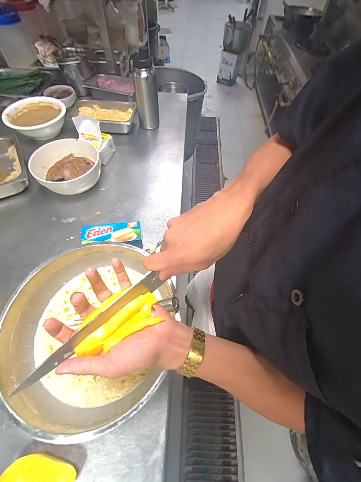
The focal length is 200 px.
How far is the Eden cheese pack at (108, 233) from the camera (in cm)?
56.7
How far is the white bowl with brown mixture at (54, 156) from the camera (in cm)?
66.8
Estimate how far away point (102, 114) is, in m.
0.831
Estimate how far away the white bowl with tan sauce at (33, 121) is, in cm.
81.5
